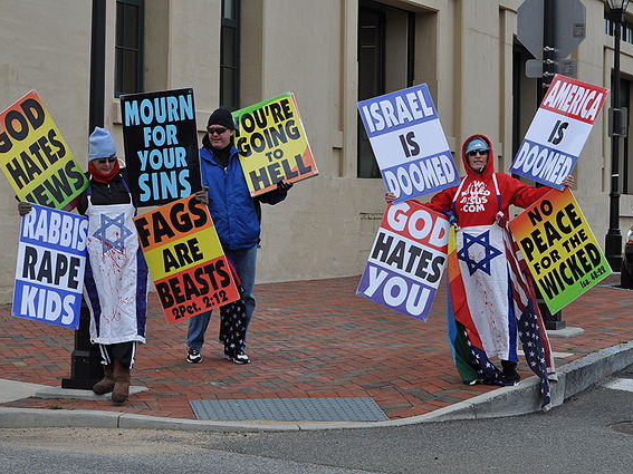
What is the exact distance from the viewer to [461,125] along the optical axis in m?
19.1

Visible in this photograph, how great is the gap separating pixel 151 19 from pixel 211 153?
5672 millimetres

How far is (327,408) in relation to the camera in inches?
286

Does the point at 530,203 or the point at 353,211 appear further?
the point at 353,211

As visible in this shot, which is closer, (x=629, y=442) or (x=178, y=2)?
(x=629, y=442)

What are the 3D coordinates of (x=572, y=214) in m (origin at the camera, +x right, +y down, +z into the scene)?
(2.00, -0.17, 8.46)

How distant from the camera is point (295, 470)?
582 cm

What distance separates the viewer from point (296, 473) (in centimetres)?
574

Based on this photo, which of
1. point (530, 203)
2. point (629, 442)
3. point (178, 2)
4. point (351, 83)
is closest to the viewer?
point (629, 442)

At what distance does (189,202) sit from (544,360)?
110 inches

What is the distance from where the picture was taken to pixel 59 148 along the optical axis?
7.23 metres

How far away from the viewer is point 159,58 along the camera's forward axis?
13516 mm

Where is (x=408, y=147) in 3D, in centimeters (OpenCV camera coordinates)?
(69, -67, 815)

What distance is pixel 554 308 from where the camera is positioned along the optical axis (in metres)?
8.37

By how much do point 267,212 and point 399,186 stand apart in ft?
22.8

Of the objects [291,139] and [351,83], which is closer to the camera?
[291,139]

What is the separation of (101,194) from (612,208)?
48.7 feet

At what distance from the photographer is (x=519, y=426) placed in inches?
286

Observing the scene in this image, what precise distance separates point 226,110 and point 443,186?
1.81 meters

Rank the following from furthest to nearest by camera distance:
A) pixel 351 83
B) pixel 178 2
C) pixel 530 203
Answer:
pixel 351 83, pixel 178 2, pixel 530 203

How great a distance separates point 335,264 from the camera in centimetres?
1625

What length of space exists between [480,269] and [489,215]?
40 centimetres

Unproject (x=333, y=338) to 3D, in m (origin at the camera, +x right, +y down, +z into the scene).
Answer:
(0.16, 0.96, 10.24)
